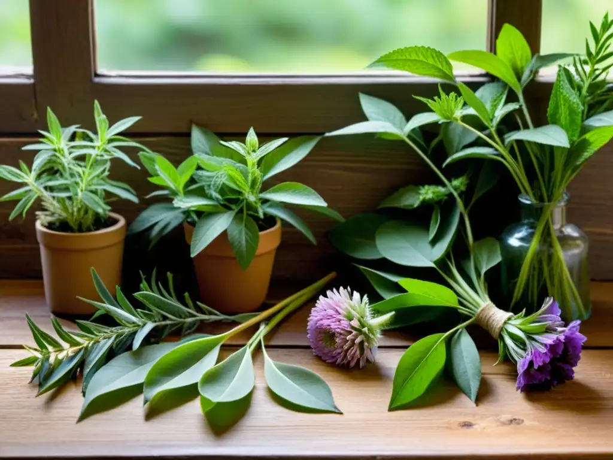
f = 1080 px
How far from the camera would you say the green leaf @ 121,378 is, in metres?
0.741 metres
Where along the depth axis is the clear glass vase @ 545,260, counting from the camera, in metres?
0.813 metres
distance from camera to the natural twine string @ 491,318, in metres?
0.775 metres
Depth check: is pixel 330,189 in front of pixel 554,395 from the camera's point of view?
nope
